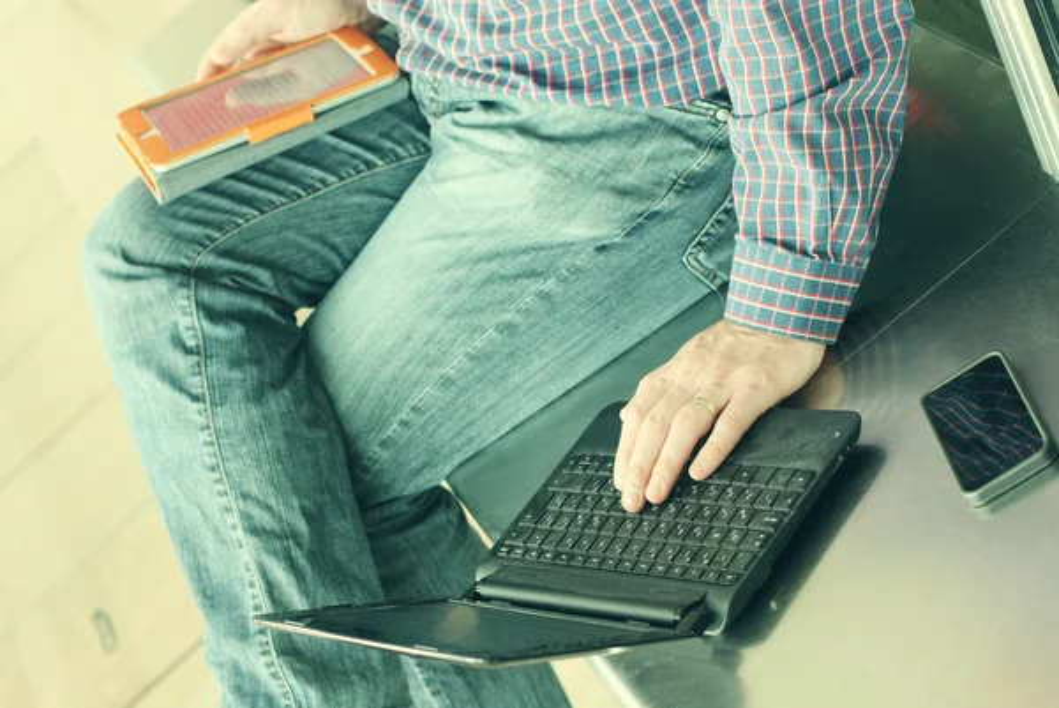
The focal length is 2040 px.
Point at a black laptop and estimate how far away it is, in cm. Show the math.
Location: (615, 553)
Opposite edges: (270, 627), (858, 431)
Apparent size = sqrt((858 - 270)^2 + (627 - 431)^2) = 620 px
Physical size: about 37.4 cm
Distance = focal length * physical size / apparent size = 2040 * 37.4 / 620 = 123.1 cm
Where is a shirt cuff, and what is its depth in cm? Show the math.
Location: (789, 293)
Opposite edges: (729, 283), (851, 302)
Apparent size = sqrt((851 - 729)^2 + (302 - 283)^2) = 123 px
Physical size: about 8.2 cm
Distance = focal length * physical size / apparent size = 2040 * 8.2 / 123 = 136.0 cm
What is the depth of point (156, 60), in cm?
193.3
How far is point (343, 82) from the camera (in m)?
1.654
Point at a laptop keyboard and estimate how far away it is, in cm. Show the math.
Location: (662, 530)
Opposite edges: (496, 544), (793, 509)
Apparent size = sqrt((793 - 496)^2 + (544 - 509)^2) = 299 px
Physical size: about 18.2 cm
Distance = focal length * physical size / apparent size = 2040 * 18.2 / 299 = 124.2 cm
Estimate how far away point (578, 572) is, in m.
1.240
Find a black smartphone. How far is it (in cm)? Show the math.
Location: (987, 429)
Opposite edges: (966, 368), (1010, 488)
Apparent size = sqrt((1010 - 966)^2 + (488 - 368)^2) = 128 px
Physical size: about 7.5 cm
Distance = focal length * physical size / apparent size = 2040 * 7.5 / 128 = 119.5 cm
